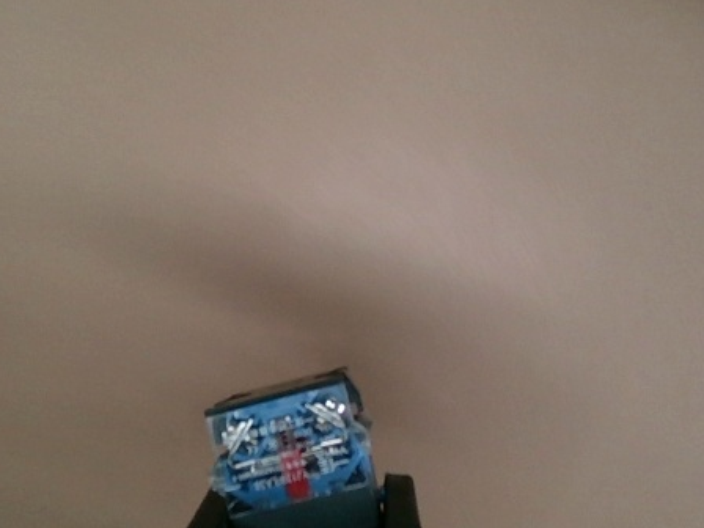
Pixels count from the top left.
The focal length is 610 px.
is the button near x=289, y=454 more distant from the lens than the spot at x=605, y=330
No.

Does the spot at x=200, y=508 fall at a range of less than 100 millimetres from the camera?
No.

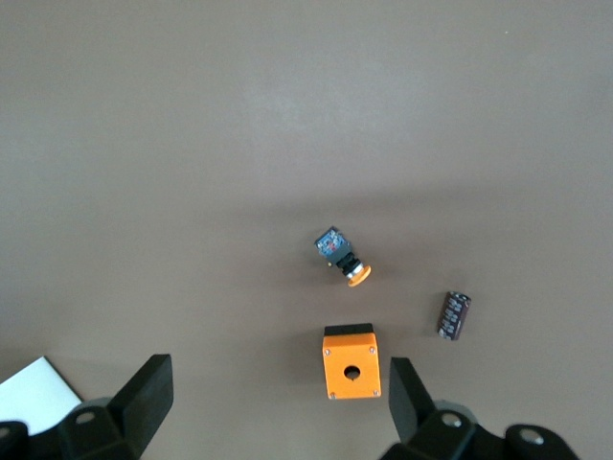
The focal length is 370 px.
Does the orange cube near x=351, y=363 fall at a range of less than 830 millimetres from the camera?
Yes.

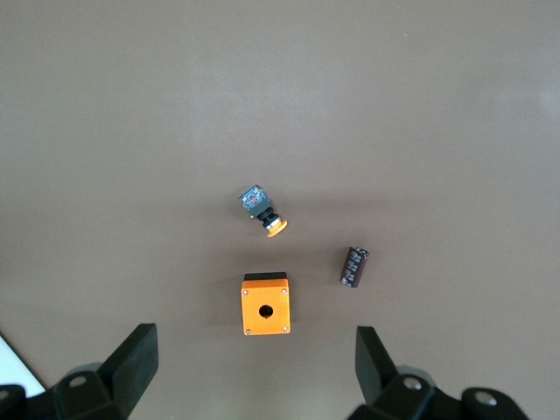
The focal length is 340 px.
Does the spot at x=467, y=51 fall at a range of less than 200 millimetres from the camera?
No.

